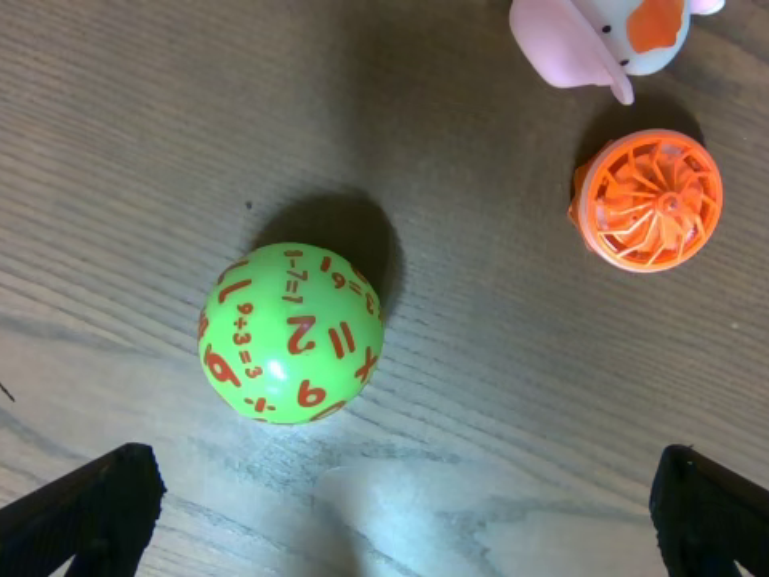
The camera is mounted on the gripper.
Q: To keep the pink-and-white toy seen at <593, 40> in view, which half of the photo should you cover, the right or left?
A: left
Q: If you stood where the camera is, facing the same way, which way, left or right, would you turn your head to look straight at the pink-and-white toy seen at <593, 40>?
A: right
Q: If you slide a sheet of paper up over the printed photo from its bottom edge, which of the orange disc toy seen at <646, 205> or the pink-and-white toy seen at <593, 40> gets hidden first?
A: the orange disc toy
